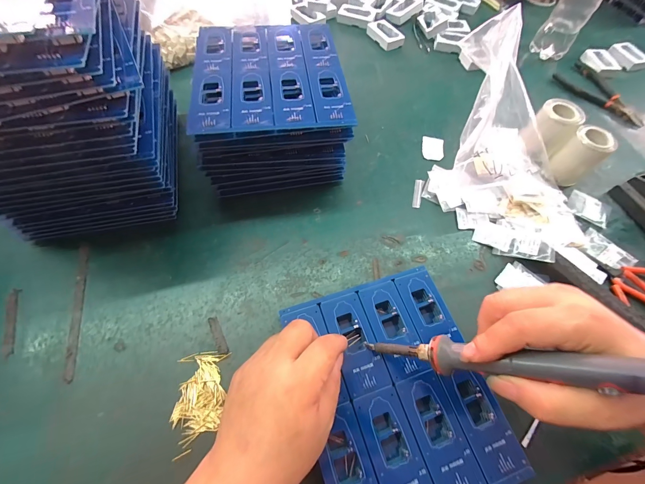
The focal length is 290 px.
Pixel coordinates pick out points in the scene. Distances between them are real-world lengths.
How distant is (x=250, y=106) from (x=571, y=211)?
41.7 cm

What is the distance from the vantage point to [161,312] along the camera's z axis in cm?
30.3

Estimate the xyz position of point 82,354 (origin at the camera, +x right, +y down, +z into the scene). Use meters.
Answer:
(-0.230, 0.108, 0.281)

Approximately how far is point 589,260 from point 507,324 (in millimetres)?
256

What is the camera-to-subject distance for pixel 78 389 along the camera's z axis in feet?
0.882

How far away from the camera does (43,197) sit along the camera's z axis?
0.914 feet

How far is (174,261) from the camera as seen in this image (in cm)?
32.8

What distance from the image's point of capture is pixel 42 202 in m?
0.285

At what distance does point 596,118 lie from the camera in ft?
1.586

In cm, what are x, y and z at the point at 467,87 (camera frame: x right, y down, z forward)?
(24.1, -25.7, 48.8)

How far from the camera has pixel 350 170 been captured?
0.400 m

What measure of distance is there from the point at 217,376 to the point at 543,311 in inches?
10.52

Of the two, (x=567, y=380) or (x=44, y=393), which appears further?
(x=44, y=393)

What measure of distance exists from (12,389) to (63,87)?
27.3 centimetres

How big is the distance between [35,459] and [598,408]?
417 millimetres

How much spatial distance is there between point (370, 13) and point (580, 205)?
501 millimetres

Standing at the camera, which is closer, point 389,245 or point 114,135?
point 114,135

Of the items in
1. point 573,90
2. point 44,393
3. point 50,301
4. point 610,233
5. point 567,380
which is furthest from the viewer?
point 573,90

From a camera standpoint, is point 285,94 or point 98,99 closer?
point 98,99

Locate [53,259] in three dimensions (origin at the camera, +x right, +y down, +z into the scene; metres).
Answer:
(-0.298, 0.019, 0.325)

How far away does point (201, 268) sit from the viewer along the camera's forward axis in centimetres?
32.6

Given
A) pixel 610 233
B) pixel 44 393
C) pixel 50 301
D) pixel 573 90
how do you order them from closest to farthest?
1. pixel 44 393
2. pixel 50 301
3. pixel 610 233
4. pixel 573 90

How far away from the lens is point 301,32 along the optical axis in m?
0.366
